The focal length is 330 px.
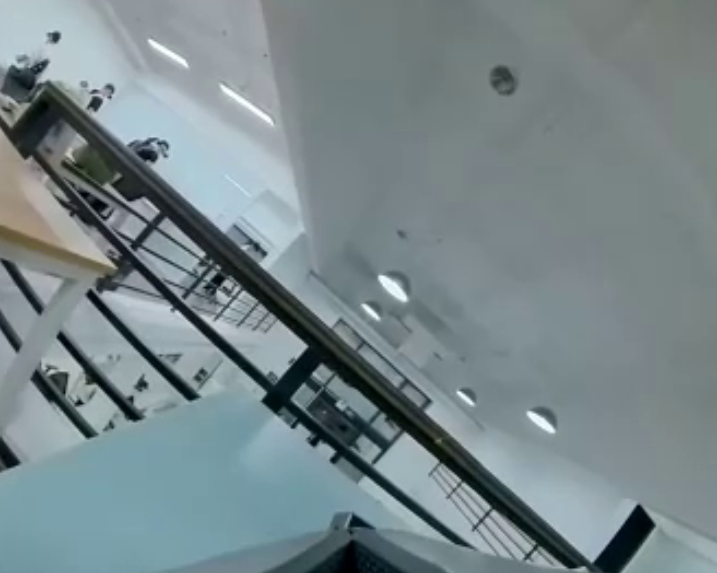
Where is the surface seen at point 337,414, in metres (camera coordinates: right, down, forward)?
(-0.468, 2.818, 6.917)

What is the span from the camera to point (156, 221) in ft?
7.356

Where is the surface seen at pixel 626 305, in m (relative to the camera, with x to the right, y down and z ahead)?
(2.602, 0.068, 2.737)

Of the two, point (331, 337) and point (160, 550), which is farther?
point (331, 337)

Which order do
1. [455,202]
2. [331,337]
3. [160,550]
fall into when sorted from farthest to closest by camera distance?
[455,202], [331,337], [160,550]

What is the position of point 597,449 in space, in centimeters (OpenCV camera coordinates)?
(369.9, 231.2, 396.9)

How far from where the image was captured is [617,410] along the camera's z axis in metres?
3.393

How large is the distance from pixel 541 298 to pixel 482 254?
2.871 ft

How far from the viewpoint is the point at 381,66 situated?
2675 millimetres

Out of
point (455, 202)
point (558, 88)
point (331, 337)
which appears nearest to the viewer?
point (331, 337)

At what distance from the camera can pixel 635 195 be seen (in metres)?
2.192

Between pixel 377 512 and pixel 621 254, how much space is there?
3.076 m

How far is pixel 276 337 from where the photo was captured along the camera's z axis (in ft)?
24.271

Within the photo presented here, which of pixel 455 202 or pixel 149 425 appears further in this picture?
pixel 455 202

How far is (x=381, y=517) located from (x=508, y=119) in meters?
3.055

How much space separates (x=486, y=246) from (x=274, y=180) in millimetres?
3485

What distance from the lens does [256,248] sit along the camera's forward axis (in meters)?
5.538

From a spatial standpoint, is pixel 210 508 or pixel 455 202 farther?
pixel 455 202

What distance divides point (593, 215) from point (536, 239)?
0.683m

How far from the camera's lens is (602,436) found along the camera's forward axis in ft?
12.472

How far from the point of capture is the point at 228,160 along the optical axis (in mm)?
5362

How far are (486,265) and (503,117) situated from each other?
184.6 cm

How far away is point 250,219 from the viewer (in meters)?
5.568
